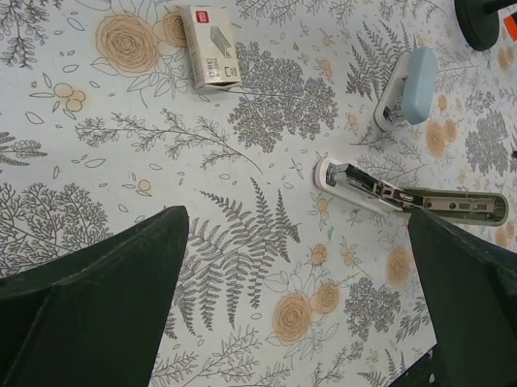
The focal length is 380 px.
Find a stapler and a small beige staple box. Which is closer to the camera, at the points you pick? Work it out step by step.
Stapler: at (343, 180), depth ≈ 33.4 cm
Small beige staple box: at (206, 23), depth ≈ 26.3 cm
Depths: 26.3 < 33.4
Answer: small beige staple box
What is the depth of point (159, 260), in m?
0.119
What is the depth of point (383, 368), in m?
0.377
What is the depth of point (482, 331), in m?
0.091
